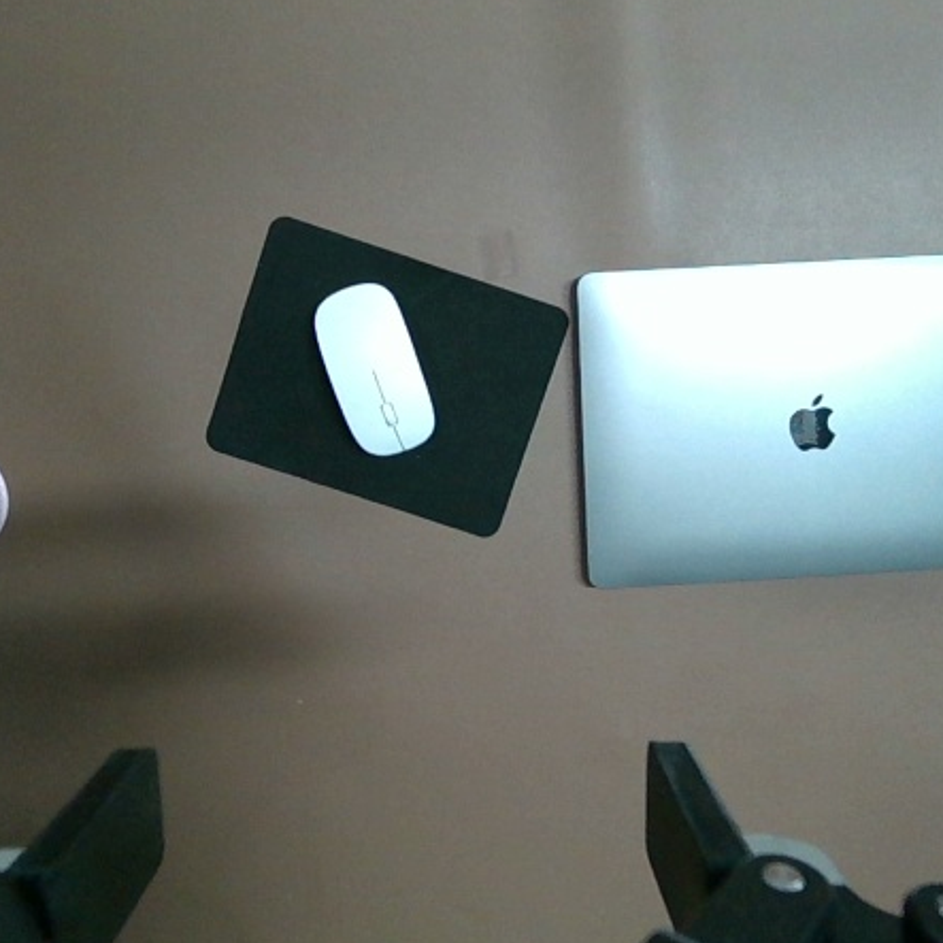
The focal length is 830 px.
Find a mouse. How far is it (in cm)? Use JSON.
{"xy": [365, 345], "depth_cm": 52.5}
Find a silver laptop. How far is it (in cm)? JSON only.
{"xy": [797, 420], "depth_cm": 54.7}
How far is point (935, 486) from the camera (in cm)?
55.3
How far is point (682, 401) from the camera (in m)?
0.544
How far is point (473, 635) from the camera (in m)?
0.570
